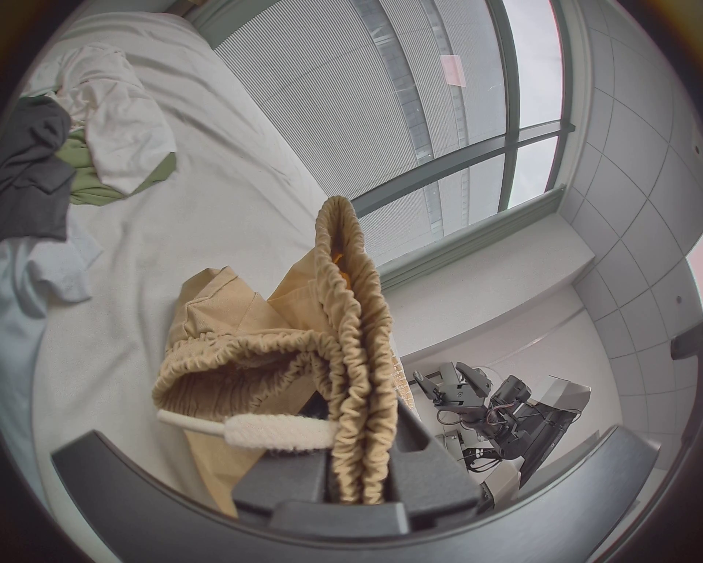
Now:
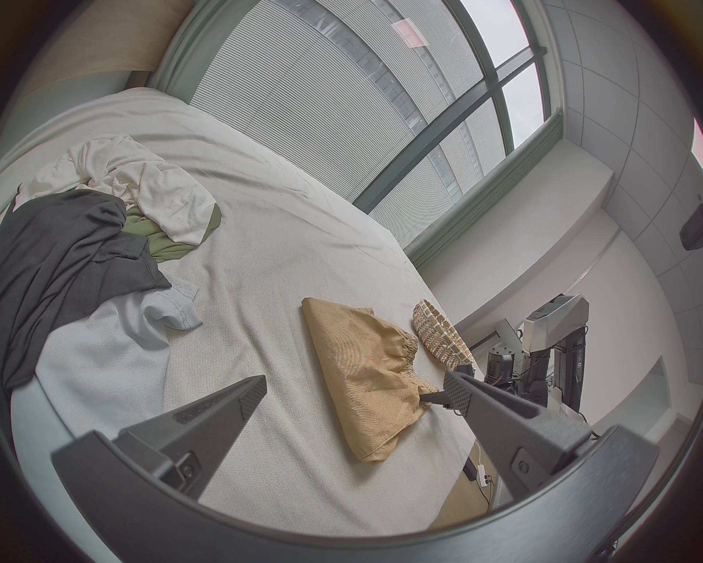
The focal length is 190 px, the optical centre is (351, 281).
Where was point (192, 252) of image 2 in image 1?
[117, 202]
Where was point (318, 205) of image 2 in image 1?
[297, 197]
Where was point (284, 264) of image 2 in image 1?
[225, 250]
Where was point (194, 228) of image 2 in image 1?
[132, 173]
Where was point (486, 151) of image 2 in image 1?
[478, 203]
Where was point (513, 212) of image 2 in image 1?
[485, 266]
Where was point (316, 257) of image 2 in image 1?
[270, 252]
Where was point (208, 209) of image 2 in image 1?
[158, 156]
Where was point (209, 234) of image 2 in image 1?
[149, 186]
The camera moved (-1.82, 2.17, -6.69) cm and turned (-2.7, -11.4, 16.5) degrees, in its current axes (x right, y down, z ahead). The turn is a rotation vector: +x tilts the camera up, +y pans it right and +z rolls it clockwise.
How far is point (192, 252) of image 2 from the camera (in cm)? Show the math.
Match in image 1: (117, 202)
Lens distortion: too large to triangulate
Depth by eye ≈ 22.7 cm
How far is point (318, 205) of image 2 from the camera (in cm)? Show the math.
Match in image 1: (297, 197)
Lens distortion: small
Corrected for the turn = (297, 197) rotated by (2.7, 11.4, -16.5) degrees = (313, 204)
Shift in x = 313 − 318 = -5 px, too small to triangulate
Depth by eye ≈ 72.8 cm
